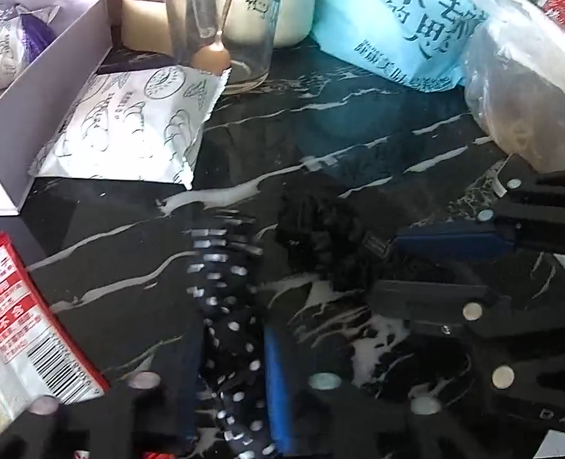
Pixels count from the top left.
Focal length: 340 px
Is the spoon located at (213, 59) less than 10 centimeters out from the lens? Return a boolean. false
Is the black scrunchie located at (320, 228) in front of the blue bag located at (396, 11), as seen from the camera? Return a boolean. true
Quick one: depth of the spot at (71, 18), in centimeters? Close to 23.1 centimeters.
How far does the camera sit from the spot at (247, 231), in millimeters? The camera is 130 millimeters from the spot at (247, 231).
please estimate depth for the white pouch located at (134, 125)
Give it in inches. 5.7 inches from the camera.
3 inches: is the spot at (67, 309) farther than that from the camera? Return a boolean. true
